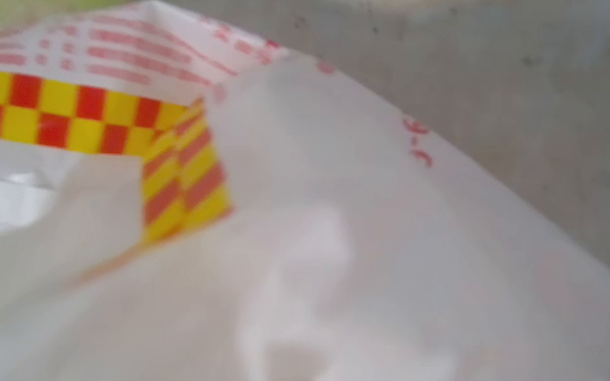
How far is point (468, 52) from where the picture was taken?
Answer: 0.110m
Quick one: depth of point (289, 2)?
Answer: 0.142m
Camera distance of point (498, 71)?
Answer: 0.106m
